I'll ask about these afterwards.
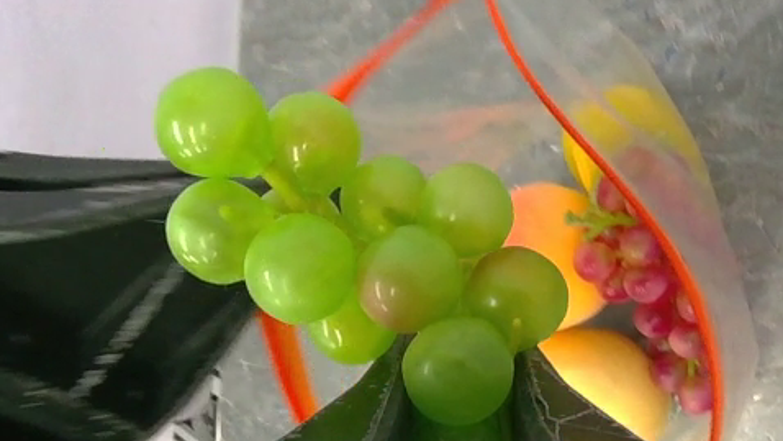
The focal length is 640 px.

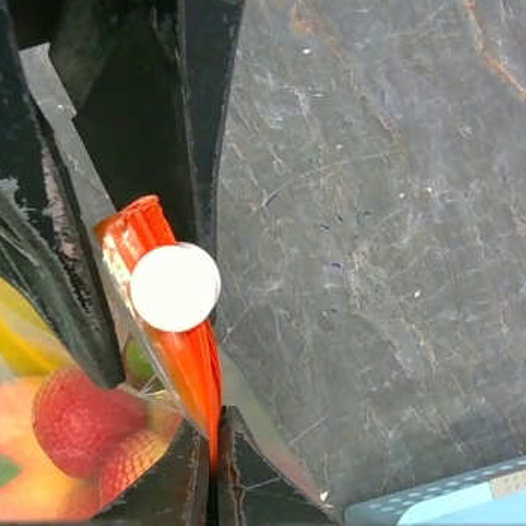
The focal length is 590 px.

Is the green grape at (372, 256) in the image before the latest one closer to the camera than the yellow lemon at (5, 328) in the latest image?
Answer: yes
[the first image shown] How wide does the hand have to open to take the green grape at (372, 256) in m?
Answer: approx. 0.019 m
